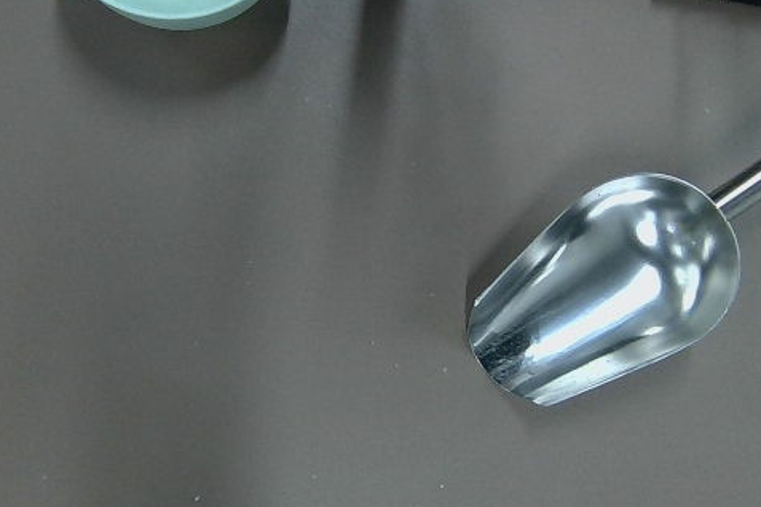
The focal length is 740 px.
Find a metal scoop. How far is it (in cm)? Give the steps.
Pixel: (627, 278)
Opposite edges: (638, 173), (711, 329)
Span in the image = √((711 - 638)² + (329 - 173)²) = 172 px
True span ≈ 9.1 cm
Depth = focal length · true span / span in the image = 740 · 9.1 / 172 = 39.2 cm
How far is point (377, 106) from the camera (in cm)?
43.6
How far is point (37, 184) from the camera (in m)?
0.417
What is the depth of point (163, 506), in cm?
39.7
